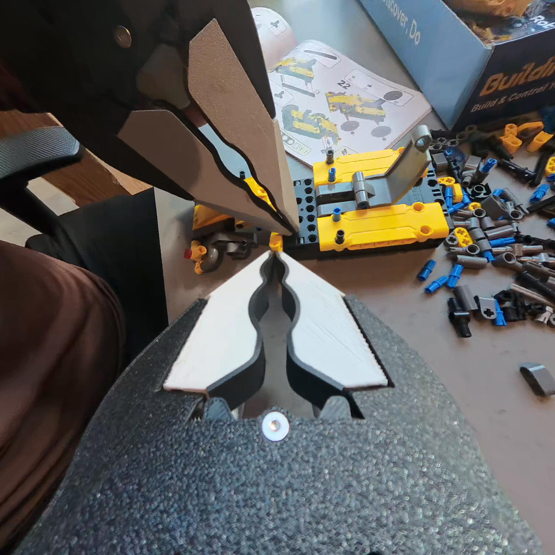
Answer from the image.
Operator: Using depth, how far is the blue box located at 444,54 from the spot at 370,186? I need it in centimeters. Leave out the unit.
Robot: 13.9
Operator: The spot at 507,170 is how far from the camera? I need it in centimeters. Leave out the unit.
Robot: 17.3
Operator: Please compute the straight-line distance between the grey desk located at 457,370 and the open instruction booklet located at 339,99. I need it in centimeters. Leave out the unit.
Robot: 25.2
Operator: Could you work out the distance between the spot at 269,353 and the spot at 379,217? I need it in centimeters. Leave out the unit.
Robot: 11.1
